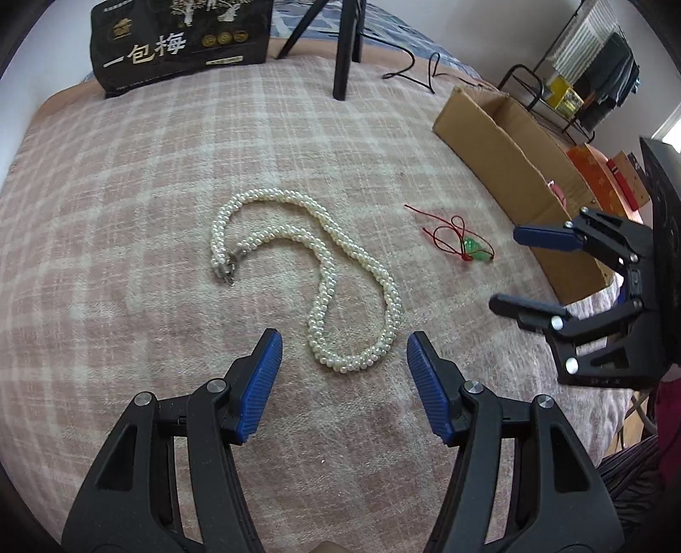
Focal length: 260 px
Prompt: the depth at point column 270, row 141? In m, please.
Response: It's 0.187 metres away.

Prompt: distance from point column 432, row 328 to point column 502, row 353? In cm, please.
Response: My estimate is 6.7 centimetres.

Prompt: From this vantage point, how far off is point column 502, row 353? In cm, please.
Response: Its depth is about 16.1 centimetres.

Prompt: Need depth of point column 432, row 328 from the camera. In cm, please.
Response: Point column 432, row 328 sits about 15.5 centimetres away.

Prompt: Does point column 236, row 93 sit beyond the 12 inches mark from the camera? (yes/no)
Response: no

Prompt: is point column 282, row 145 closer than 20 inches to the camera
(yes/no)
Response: yes

